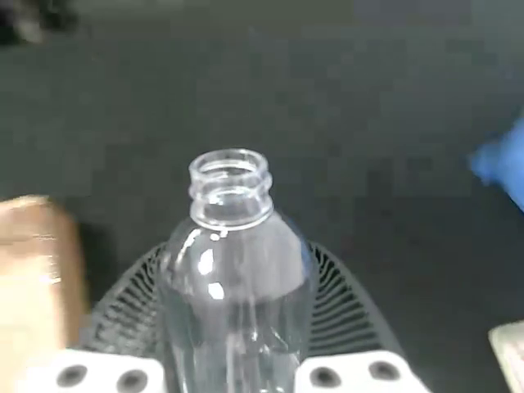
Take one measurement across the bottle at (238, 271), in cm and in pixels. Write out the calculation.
Actual span ≈ 5.5 cm
Edge pixels: (159, 271), (317, 271)
Span in pixels = 317 - 159 = 158 px
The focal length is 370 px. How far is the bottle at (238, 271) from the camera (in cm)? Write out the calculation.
Distance from the camera = focal length * actual span / span in pixels = 370 * 5.5 / 158 = 12.9 cm
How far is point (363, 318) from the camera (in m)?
0.107
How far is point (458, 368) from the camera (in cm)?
26.4
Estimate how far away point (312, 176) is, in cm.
32.9
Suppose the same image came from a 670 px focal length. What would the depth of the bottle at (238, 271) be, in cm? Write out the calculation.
Distance from the camera = focal length * actual span / span in pixels = 670 * 5.5 / 158 = 23.3 cm
